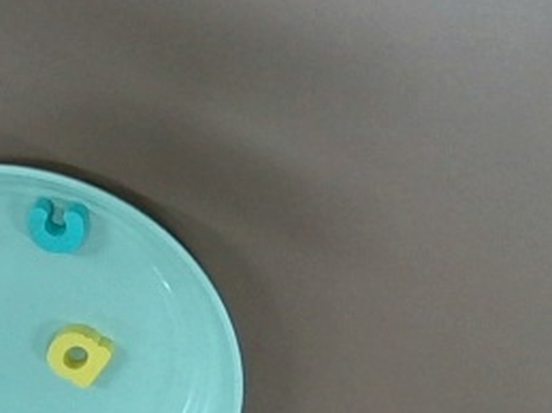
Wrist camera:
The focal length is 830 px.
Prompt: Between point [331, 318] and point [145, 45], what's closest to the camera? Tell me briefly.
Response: Point [145, 45] is closer to the camera.

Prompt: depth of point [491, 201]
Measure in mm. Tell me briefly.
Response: I'd say 350 mm.

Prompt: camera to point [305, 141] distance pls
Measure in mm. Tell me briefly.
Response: 335 mm or so.

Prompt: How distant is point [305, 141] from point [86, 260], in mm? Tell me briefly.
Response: About 104 mm, straight-line.

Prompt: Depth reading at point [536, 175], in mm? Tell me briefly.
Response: Somewhere near 347 mm.

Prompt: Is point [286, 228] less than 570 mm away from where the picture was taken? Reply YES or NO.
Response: YES

